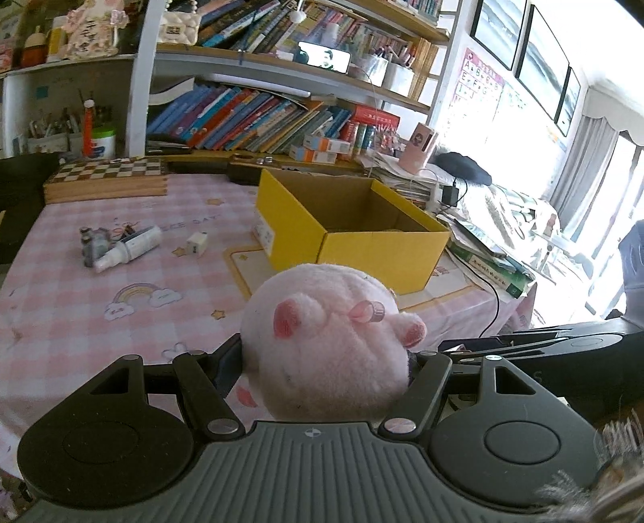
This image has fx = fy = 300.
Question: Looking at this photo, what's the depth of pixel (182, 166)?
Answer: Approximately 28.0 inches.

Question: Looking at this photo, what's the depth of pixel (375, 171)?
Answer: Approximately 34.3 inches.

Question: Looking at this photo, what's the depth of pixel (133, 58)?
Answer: Approximately 19.1 inches.

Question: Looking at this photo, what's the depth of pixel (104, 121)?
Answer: Approximately 25.9 inches.

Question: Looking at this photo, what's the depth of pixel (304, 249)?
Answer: Approximately 14.2 inches.

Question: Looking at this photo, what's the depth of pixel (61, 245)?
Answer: Approximately 14.1 inches.

